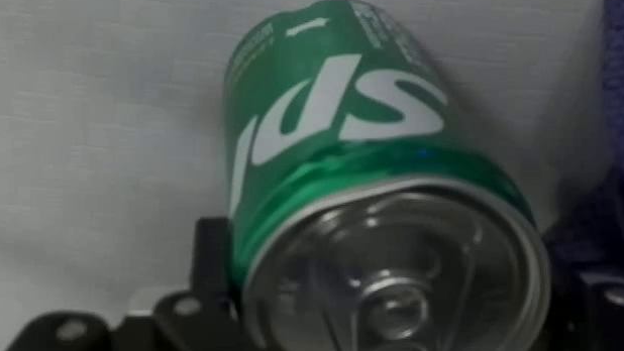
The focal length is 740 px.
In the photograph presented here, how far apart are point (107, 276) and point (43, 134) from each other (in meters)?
0.058

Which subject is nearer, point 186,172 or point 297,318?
point 297,318

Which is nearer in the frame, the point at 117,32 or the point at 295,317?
the point at 295,317

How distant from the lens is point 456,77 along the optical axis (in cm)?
22.4

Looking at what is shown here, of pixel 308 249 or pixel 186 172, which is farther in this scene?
pixel 186 172

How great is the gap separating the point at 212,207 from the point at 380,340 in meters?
0.111

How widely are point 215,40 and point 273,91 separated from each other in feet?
0.180

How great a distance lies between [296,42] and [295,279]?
6.9 cm

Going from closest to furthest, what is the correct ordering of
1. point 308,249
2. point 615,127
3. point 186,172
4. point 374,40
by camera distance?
point 308,249 < point 374,40 < point 615,127 < point 186,172

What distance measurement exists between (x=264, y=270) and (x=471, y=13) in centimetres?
11.5

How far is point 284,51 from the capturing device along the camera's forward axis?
0.180 metres

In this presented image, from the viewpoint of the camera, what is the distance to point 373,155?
0.439ft

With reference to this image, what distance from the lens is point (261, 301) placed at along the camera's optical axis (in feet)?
0.450

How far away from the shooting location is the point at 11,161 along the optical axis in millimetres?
229

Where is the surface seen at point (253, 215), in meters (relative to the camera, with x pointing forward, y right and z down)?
(0.139, -0.011, 0.008)

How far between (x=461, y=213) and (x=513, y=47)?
0.102 metres

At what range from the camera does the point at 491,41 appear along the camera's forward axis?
0.219 metres

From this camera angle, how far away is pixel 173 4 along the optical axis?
20.8 cm

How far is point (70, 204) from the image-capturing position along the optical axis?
0.783ft

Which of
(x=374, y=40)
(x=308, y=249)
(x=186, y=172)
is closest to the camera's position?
(x=308, y=249)

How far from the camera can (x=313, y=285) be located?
0.137 metres

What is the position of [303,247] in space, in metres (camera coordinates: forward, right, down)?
(0.133, -0.002, 0.013)

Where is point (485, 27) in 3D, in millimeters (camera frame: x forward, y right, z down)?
(217, 48, -42)
